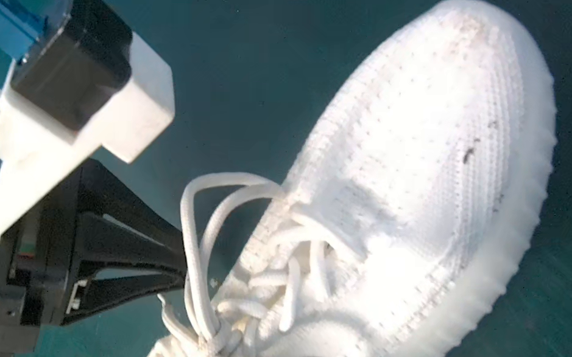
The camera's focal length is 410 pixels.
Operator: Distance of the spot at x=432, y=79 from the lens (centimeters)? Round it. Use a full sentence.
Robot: In this image, the depth of the spot at x=432, y=79 is roughly 17 cm.
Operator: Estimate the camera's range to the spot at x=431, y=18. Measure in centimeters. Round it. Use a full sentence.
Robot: From the lens, the spot at x=431, y=18 is about 17 cm away.
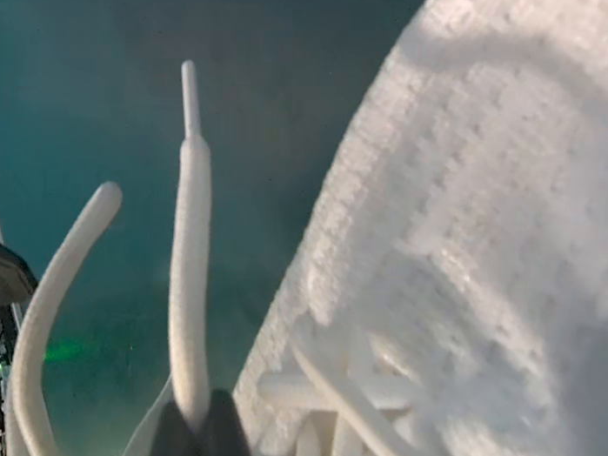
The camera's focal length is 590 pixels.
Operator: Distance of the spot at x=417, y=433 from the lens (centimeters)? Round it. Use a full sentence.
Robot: In this image, the depth of the spot at x=417, y=433 is roughly 11 cm.
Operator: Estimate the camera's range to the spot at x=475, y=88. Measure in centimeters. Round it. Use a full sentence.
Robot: From the lens, the spot at x=475, y=88 is about 10 cm away.
